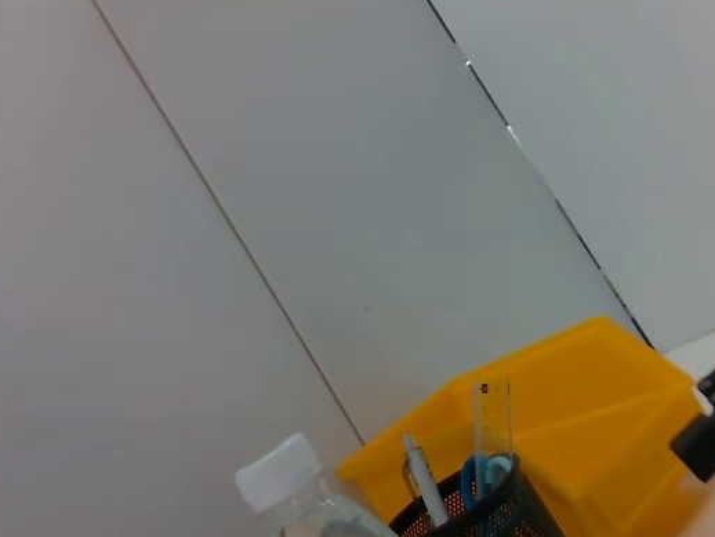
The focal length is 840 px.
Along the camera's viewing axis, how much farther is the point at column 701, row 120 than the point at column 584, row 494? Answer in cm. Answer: 36.1 centimetres.
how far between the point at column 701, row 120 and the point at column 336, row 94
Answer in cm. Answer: 36.0 centimetres.
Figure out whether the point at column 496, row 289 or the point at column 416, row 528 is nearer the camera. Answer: The point at column 416, row 528.
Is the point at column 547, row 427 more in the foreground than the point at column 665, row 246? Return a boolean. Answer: True
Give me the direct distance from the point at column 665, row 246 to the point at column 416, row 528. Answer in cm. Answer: 55.0 centimetres.
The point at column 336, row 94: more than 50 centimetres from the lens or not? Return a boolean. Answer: True
